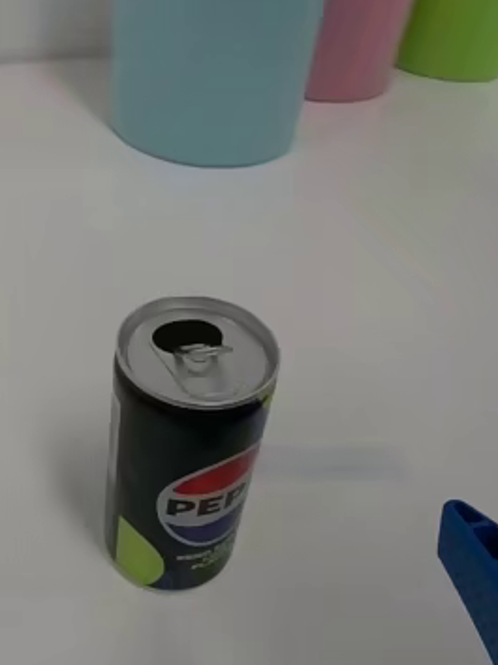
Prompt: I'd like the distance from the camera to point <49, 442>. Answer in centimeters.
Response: 32.6 cm.

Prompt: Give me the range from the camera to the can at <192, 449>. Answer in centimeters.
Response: 22.8 cm.

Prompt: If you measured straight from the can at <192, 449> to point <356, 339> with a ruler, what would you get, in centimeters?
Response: 20.4 cm.

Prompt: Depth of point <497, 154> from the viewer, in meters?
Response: 0.635 m.

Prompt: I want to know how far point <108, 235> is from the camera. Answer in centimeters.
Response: 46.3 cm.

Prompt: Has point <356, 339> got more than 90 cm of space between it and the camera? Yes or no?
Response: No.

